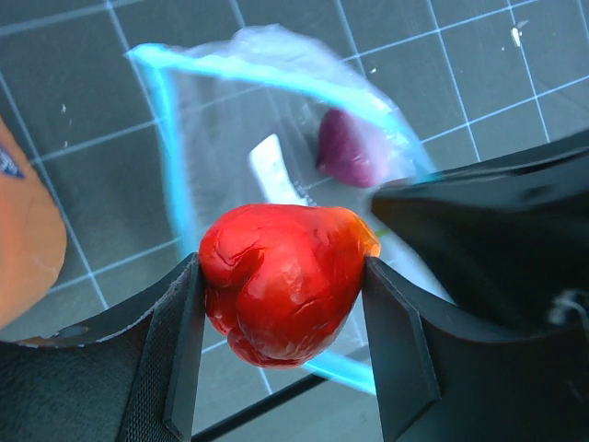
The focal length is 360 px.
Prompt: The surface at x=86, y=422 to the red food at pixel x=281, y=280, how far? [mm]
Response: 63 mm

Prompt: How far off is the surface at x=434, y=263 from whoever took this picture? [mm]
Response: 132 mm

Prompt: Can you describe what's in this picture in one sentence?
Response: A black gripper holds a shiny red object above a clear bag with bright blue edges, which has a purple item by it, on a dark surface marked with a pale grid, with part of an orange object at the left.

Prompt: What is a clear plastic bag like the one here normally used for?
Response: It is used for holding and storing small items.

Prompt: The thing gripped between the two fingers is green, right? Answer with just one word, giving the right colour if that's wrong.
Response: Red

